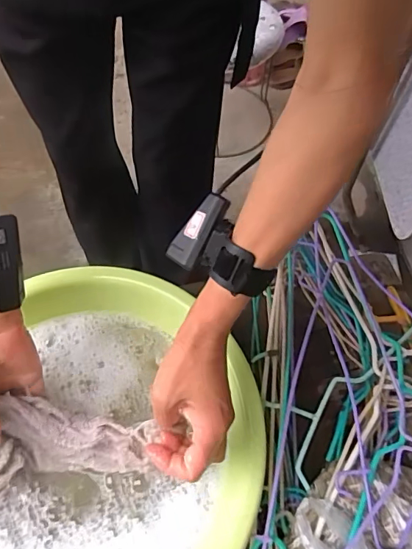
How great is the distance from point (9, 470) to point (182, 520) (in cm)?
17.3

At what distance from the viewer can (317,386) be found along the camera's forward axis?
58.2cm

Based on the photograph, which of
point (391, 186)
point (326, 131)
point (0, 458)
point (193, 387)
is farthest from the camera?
point (391, 186)

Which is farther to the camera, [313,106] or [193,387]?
[193,387]

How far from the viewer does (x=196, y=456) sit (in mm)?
373

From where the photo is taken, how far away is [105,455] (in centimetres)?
46.9

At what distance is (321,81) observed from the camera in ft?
0.943

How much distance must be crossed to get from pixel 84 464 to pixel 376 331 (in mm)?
345

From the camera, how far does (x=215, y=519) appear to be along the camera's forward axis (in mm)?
460

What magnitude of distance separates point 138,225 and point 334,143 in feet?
2.213

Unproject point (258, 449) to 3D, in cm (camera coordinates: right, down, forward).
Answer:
(4.9, 15.9, 44.4)

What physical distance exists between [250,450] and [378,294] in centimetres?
31.9

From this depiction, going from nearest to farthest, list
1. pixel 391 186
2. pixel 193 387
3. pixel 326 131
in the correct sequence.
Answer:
1. pixel 326 131
2. pixel 193 387
3. pixel 391 186

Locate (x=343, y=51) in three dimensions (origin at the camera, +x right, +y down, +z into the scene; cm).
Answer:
(8.5, -13.9, 26.8)

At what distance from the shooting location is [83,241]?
2.981ft

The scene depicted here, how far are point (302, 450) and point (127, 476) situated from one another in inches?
7.14

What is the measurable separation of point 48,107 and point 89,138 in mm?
76

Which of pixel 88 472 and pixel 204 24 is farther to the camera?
pixel 204 24

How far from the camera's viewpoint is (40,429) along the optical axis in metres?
0.451

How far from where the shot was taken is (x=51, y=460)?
0.481 m

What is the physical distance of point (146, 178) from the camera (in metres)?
0.746

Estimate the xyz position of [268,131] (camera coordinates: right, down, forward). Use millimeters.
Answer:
(195, -452, 1385)

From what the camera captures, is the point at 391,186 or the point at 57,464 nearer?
the point at 57,464
